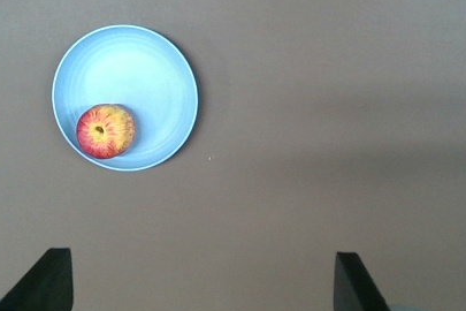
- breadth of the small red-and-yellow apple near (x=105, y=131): 0.075 m
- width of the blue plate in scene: 0.200 m
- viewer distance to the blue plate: 0.617 m
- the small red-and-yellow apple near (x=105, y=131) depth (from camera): 0.575 m
